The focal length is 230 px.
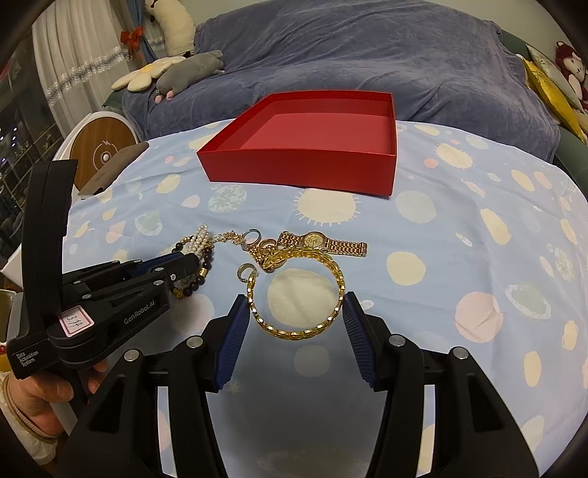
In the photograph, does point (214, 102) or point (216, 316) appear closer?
point (216, 316)

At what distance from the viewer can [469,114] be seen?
0.54 metres

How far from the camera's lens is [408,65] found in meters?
0.69

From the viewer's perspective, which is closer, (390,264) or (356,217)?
(390,264)

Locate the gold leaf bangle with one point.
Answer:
[298, 294]

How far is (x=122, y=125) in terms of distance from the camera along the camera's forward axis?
2.763 feet

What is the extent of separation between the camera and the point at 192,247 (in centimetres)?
20.4

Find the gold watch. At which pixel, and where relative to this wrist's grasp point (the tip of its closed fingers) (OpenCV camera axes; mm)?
[320,240], offset (22, -35, 70)

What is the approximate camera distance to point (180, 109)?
33.87 inches

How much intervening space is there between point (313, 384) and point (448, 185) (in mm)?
254

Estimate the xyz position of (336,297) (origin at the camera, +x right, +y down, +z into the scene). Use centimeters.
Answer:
(3.2, 4.5, 16.5)

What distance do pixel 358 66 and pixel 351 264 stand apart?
87.9 cm

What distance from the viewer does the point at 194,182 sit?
30.2 centimetres

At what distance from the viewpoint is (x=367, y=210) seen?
0.22 meters

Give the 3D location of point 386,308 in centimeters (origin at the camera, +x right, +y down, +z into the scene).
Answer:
(6.8, 5.2, 15.3)

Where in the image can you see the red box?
[312, 146]

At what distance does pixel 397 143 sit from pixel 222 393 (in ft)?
1.20

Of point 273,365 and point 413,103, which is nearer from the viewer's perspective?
point 273,365

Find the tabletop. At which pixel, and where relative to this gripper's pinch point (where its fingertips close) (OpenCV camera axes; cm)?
(478, 238), offset (18.2, -3.6, 4.1)

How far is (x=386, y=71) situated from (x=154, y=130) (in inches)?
45.04

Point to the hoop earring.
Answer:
(244,271)

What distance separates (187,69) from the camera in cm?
87.2
